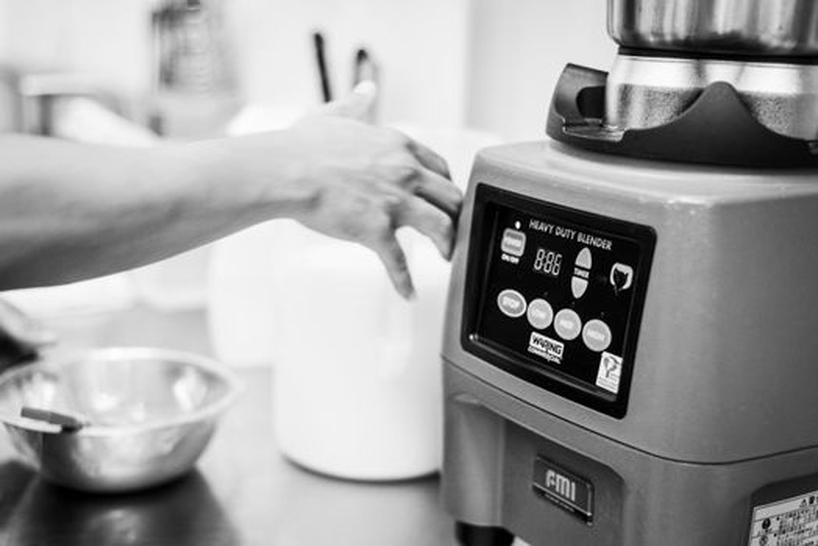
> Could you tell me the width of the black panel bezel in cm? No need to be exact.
My estimate is 13 cm.
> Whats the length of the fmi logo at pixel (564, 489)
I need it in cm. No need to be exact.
I'd put the fmi logo at pixel (564, 489) at 4 cm.
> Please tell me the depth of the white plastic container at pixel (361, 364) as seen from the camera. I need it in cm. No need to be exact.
Its depth is about 120 cm.
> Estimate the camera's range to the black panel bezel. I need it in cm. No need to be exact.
I'd say 101 cm.
